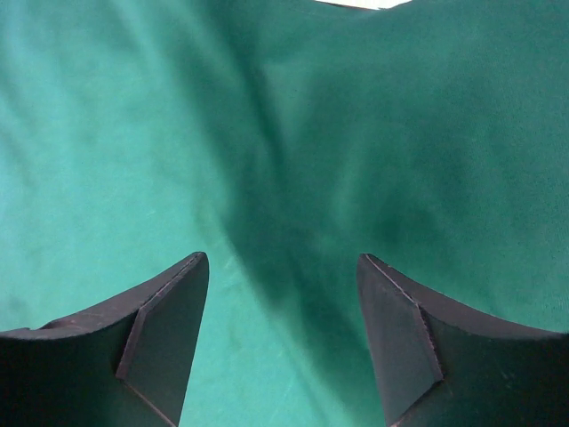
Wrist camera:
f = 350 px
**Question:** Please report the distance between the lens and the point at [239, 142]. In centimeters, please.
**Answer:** 16.7 cm

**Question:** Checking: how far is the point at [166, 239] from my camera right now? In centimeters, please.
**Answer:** 19.2 cm

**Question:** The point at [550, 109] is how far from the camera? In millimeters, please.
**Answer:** 123 mm

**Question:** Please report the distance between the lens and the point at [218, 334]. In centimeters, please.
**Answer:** 19.6 cm

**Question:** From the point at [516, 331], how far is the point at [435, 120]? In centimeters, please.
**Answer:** 9.5 cm

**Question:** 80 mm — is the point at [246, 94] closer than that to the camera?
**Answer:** no

